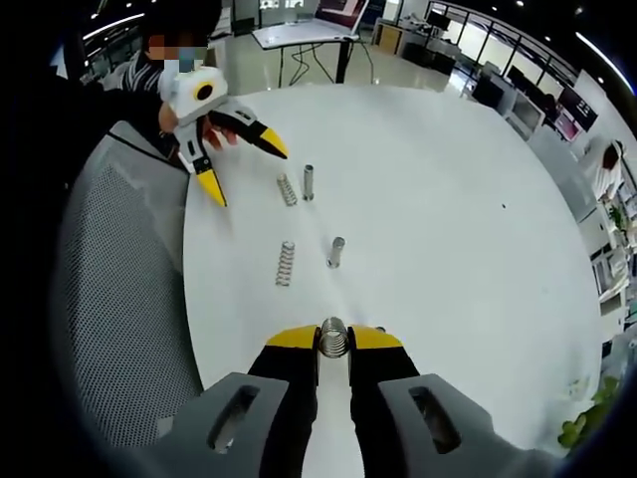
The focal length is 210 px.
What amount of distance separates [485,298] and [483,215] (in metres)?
0.162

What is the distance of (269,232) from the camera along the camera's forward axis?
26.8cm

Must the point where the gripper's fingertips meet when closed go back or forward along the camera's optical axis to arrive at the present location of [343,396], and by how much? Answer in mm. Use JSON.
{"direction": "forward", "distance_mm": 56}

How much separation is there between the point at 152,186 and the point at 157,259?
0.114 m

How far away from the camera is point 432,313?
0.762 feet

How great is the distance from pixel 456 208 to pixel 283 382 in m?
0.367

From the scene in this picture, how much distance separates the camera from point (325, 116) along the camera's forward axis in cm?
40.7

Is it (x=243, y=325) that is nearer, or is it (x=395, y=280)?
(x=243, y=325)

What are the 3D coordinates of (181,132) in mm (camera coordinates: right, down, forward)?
(-185, -131, 198)

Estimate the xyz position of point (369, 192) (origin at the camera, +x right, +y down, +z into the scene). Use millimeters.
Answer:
(66, -65, 312)

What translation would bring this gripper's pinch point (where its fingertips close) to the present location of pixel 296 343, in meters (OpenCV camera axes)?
(-0.018, -0.013, -0.039)

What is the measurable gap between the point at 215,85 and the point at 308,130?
8.70 inches

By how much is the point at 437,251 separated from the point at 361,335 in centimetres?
22.7

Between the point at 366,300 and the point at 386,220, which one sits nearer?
the point at 366,300

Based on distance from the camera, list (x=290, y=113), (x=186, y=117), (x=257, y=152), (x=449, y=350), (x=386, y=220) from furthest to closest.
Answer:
(x=290, y=113), (x=257, y=152), (x=386, y=220), (x=449, y=350), (x=186, y=117)

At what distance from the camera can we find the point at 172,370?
16.2 cm

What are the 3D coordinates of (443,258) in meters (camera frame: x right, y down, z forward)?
(0.168, 0.033, 0.269)

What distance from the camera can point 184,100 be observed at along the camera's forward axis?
6.34 inches

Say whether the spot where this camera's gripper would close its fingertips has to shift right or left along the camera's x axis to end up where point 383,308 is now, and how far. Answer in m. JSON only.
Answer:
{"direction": "right", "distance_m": 0.063}

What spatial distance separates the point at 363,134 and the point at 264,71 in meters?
2.481

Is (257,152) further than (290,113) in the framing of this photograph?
No

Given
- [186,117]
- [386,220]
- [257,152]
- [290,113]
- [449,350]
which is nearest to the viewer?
[186,117]

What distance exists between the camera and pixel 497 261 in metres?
0.275

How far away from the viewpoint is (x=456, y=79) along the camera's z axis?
2934mm

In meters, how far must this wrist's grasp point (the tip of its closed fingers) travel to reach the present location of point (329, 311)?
0.105

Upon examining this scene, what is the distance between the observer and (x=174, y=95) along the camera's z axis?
0.501 feet

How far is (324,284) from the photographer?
9.53 inches
